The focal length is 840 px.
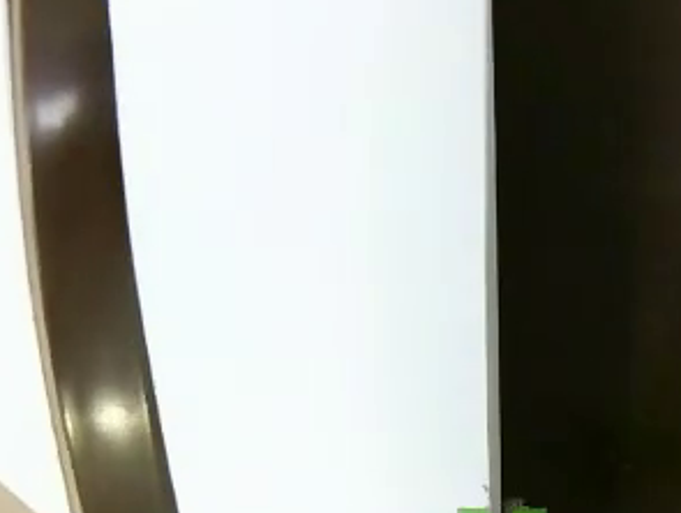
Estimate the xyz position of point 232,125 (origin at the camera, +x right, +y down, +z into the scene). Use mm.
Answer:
(-29, -34, 217)

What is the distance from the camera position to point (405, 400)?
0.195m

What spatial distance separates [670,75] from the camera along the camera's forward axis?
0.441 ft

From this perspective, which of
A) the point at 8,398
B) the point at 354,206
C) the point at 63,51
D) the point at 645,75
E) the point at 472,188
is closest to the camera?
the point at 645,75

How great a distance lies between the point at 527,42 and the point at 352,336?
8.5 centimetres

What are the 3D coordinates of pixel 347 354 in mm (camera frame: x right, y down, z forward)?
(1, 24, 205)

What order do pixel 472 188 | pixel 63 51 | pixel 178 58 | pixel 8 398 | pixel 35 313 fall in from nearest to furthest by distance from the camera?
1. pixel 472 188
2. pixel 178 58
3. pixel 63 51
4. pixel 35 313
5. pixel 8 398

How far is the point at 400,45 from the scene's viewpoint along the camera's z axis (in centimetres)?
17.4

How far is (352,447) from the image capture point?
21.2cm

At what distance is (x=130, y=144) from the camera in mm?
252

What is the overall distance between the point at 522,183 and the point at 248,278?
91 millimetres

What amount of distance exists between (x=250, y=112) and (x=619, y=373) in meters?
0.113

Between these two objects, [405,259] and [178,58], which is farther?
[178,58]

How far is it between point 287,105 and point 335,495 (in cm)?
10.4

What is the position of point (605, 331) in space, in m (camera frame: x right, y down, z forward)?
(0.051, 0.014, 0.154)

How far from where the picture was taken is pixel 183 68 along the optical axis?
0.227 meters

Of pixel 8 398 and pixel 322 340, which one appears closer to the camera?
pixel 322 340

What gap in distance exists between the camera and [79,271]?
0.269 m

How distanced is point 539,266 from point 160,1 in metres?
0.136

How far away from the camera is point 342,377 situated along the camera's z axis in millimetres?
208

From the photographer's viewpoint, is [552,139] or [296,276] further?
[296,276]

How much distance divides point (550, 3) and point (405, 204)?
2.18 inches

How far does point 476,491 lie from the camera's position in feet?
0.611
